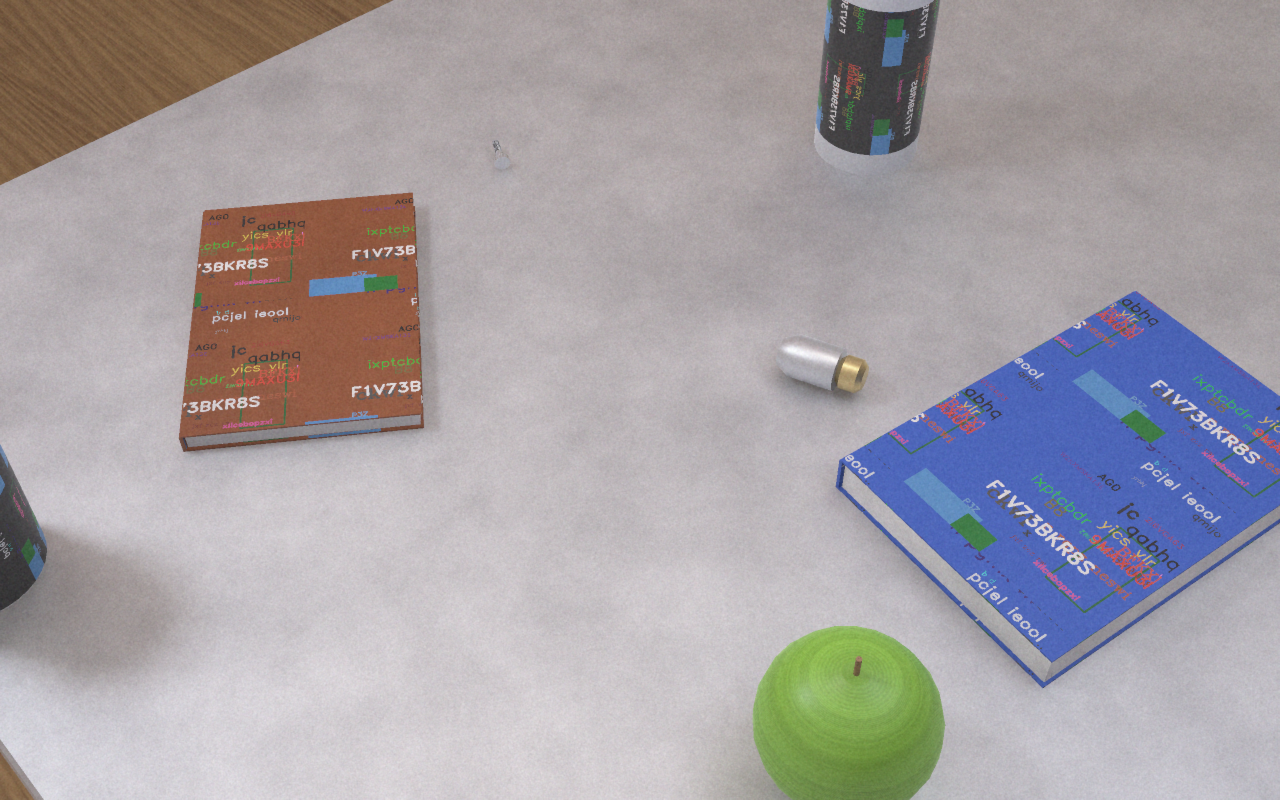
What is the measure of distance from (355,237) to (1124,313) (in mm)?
421

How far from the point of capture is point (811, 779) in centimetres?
57.7

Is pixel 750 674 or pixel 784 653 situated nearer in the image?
pixel 784 653

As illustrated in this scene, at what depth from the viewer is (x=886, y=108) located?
0.865 metres

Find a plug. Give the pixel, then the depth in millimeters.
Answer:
(821,364), 766 millimeters

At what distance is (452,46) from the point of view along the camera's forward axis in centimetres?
99.5

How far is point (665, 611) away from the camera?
687mm

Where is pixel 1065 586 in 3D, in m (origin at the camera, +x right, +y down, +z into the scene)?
(0.189, 0.083, 0.669)

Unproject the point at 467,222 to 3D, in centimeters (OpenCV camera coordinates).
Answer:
(-10.0, -10.3, 87.3)

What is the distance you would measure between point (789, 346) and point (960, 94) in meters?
0.278

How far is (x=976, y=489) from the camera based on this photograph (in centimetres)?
70.7

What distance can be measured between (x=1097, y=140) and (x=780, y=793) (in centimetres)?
49.2

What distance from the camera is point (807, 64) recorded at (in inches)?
38.53

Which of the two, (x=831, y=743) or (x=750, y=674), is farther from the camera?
(x=750, y=674)

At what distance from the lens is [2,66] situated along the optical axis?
7.105ft

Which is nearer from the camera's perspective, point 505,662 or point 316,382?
point 505,662

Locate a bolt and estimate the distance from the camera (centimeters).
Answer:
(500, 157), 89.9 centimeters

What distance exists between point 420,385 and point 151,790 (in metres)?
0.240

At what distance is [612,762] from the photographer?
0.634 m
